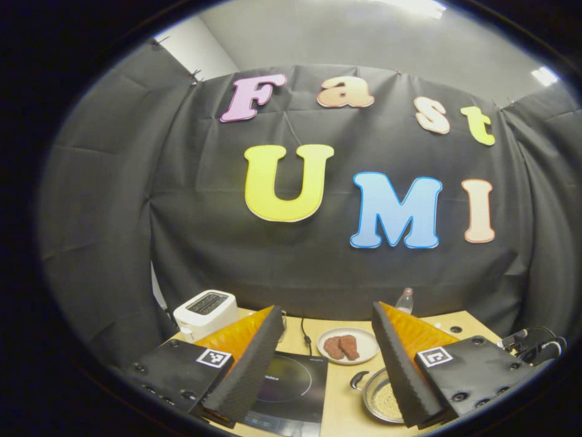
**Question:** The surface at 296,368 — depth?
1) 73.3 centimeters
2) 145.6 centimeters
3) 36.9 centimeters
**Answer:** 3

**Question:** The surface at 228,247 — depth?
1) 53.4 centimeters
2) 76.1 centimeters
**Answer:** 2

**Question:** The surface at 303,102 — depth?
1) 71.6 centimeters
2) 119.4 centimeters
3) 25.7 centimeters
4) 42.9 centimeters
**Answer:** 1

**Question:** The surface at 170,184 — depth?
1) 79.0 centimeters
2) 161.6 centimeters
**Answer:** 1

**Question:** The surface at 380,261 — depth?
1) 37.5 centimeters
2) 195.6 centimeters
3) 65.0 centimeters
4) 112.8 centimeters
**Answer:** 3

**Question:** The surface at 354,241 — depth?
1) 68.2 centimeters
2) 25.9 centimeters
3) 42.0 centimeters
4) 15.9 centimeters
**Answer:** 1

